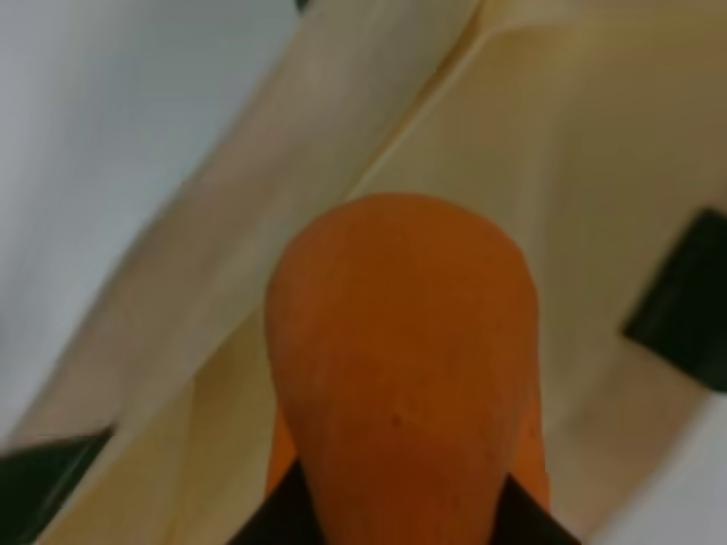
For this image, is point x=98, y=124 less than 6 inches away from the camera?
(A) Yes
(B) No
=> (B)
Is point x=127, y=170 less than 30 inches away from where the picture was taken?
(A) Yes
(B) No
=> (A)
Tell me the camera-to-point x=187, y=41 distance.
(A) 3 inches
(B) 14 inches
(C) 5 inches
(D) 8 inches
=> (B)
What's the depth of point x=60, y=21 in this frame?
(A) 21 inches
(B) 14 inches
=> (B)
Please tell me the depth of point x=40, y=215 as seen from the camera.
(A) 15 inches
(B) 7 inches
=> (A)
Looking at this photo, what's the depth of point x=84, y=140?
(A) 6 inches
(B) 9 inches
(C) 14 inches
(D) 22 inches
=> (C)
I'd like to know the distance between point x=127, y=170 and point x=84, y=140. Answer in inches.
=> 1 inch
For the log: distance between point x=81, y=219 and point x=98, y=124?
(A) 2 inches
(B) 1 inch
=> (A)
